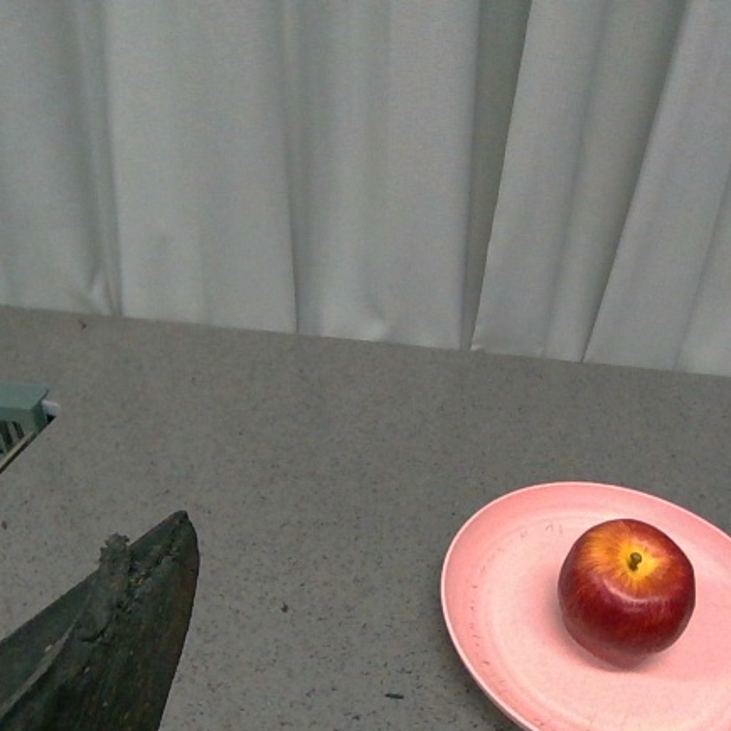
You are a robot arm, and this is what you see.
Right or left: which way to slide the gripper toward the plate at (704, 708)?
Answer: right
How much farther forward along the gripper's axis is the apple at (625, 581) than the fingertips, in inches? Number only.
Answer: 8.0
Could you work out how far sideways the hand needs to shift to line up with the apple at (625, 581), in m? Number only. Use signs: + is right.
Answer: 0.113
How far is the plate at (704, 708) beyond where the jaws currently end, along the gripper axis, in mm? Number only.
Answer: 174
